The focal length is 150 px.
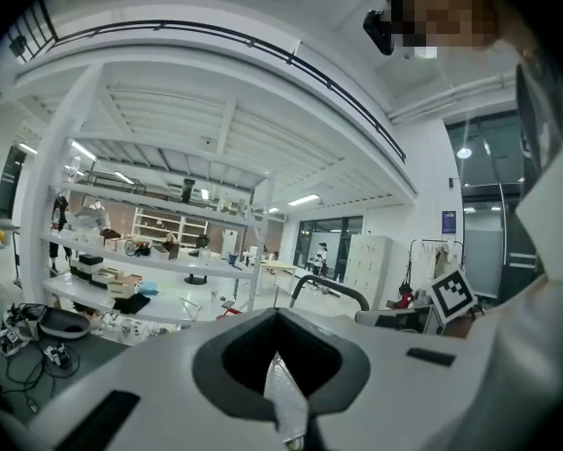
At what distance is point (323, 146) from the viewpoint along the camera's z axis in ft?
6.998

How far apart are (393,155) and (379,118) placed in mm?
1702

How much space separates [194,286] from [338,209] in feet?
14.821

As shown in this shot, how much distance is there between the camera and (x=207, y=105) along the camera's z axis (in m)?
1.511

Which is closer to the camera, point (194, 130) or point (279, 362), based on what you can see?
point (279, 362)

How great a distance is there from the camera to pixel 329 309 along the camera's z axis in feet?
9.645

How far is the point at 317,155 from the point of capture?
7.824 feet

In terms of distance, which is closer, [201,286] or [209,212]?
[209,212]

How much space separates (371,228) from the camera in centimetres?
353.8

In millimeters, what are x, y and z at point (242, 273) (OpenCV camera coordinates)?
(-302, 371, 1071)

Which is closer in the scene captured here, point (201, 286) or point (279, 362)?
point (279, 362)

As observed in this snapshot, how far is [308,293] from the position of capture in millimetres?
3960

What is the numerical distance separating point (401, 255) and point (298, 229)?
3273 millimetres

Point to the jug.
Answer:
(228,314)

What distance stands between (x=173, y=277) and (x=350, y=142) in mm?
4216

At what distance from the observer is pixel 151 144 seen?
2.511 ft

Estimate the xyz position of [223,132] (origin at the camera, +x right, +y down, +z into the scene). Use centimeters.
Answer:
(-80.5, -133.8, 182.6)

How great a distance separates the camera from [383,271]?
2815mm
